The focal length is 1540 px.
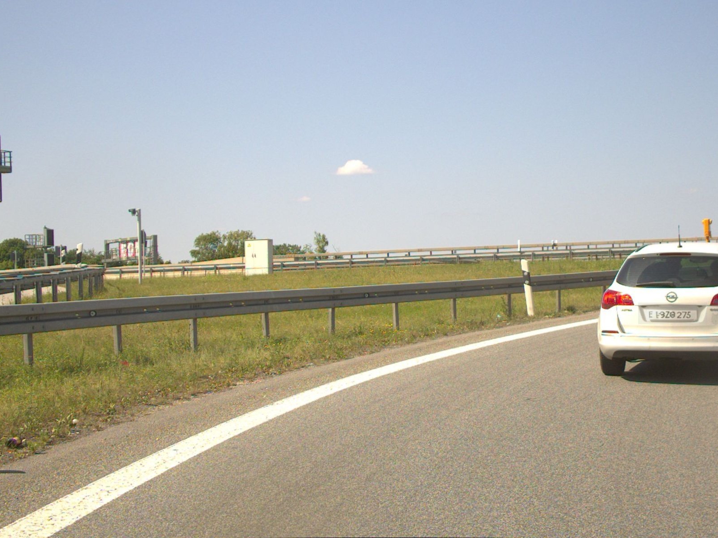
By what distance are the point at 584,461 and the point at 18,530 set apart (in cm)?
451

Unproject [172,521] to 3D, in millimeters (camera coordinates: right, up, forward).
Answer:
(-1020, -1378, 8447)

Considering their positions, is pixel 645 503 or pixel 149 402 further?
pixel 149 402

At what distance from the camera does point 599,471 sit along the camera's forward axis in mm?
10582

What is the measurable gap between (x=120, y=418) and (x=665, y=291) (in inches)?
231

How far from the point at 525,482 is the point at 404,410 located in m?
4.02

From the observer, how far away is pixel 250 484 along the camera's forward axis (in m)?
9.76

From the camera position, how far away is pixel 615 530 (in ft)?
27.7

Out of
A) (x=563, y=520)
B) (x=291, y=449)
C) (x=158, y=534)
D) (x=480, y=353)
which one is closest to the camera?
(x=158, y=534)

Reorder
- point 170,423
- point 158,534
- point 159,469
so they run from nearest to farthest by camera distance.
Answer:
point 158,534, point 159,469, point 170,423

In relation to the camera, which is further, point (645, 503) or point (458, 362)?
point (458, 362)

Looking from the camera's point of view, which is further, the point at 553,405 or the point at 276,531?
the point at 553,405

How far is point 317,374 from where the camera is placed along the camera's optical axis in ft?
56.9

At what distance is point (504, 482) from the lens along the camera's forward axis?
9918mm

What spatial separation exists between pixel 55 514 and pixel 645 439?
5.40 m

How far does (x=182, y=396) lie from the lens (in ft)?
47.6

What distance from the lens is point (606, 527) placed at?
8.46m

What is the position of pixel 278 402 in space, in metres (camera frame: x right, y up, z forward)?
(-0.76, -1.25, 14.51)

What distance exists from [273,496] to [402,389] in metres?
6.42

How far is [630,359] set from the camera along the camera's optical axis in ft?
51.4

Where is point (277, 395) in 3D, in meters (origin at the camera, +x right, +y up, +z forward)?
(-0.80, -1.24, 15.10)

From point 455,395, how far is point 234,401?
2.28 m

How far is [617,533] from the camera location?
8.40 meters
